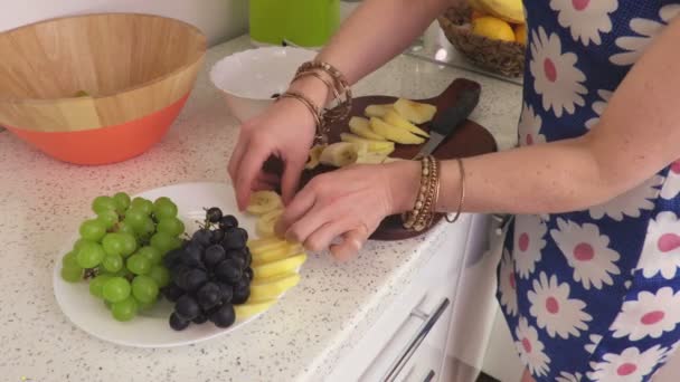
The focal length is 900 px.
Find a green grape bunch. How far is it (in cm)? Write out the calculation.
Pixel: (124, 251)
Opposite edges: (101, 298), (161, 197)
Span in the image = sqrt((161 - 101)**2 + (298 - 197)**2) = 117 px
Physical span ~ 12.3 cm
Distance from the camera = focal length * physical span / span in the image = 900 * 12.3 / 117 = 94.6 cm
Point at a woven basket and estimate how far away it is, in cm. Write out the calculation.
Pixel: (482, 45)
Opposite edges: (438, 17), (522, 72)
Span in the image = sqrt((522 - 438)**2 + (72 - 17)**2) = 100 px
Physical span ~ 15.8 cm
Distance from the camera = focal length * physical span / span in the image = 900 * 15.8 / 100 = 142.2 cm
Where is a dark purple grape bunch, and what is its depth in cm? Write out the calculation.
Pixel: (209, 273)
Opposite edges: (182, 330), (229, 215)
Span in the image = sqrt((229 - 182)**2 + (330 - 215)**2) = 124 px
Physical span ~ 12.6 cm
Distance from the camera = focal length * physical span / span in the image = 900 * 12.6 / 124 = 91.5 cm
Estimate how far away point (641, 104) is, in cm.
85.0
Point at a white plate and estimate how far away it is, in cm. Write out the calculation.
Pixel: (158, 317)
Opposite edges: (100, 337), (232, 190)
Span in the image = sqrt((232 - 100)**2 + (337 - 190)**2) = 198 px
Physical span ~ 20.4 cm
Distance from the camera = focal length * physical span / span in the image = 900 * 20.4 / 198 = 92.7 cm
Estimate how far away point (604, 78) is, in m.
0.98
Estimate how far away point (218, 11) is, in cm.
155.0
